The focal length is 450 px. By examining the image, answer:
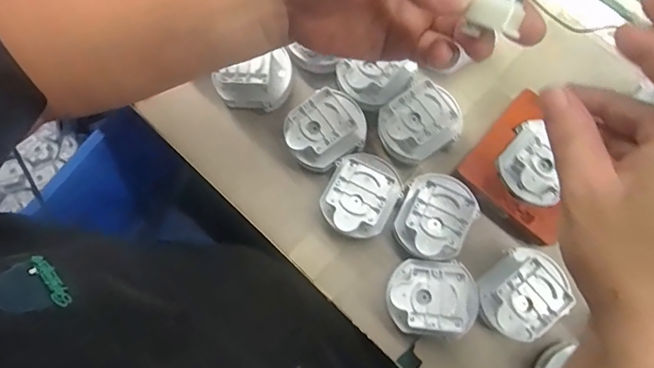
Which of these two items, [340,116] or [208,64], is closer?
[208,64]

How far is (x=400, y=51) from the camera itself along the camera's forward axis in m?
0.279

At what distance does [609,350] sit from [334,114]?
0.808 ft

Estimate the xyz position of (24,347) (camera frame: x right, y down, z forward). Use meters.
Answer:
(-0.127, 0.069, 0.190)

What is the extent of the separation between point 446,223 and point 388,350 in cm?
11.9

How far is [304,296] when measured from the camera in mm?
387

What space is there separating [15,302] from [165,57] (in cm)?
17.2

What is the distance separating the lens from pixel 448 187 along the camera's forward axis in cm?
36.2

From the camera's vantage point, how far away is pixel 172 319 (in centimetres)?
27.3

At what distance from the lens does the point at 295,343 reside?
1.117 ft

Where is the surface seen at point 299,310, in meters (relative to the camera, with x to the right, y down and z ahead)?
(-0.022, 0.104, 0.370)

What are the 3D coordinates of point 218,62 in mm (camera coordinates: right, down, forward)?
(-74, -83, 308)

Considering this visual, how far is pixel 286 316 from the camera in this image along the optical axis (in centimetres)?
35.8

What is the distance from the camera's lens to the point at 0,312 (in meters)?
0.192

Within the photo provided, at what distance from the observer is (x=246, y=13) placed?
0.882 feet

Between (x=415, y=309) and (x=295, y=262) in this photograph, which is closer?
(x=415, y=309)

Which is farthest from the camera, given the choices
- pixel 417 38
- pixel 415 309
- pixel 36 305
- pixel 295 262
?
pixel 295 262

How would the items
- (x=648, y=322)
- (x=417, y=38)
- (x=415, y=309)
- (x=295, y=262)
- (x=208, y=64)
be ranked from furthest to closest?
(x=295, y=262) → (x=415, y=309) → (x=208, y=64) → (x=417, y=38) → (x=648, y=322)

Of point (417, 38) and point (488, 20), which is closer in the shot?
point (488, 20)

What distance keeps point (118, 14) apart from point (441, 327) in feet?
0.995

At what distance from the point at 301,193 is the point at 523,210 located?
190 millimetres

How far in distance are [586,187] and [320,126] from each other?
0.701 ft

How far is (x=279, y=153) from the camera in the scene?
42.2 cm
